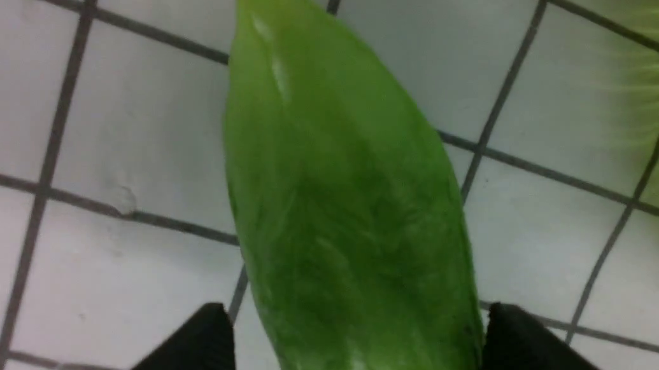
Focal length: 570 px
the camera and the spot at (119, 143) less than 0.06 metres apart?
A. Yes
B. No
B
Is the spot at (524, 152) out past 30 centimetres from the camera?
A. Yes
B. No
B
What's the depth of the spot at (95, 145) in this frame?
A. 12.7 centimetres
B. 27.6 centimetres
A
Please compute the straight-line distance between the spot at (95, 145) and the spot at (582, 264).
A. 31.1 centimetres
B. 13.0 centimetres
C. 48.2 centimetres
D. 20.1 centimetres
B
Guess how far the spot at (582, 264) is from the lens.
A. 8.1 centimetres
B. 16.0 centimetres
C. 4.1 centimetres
B
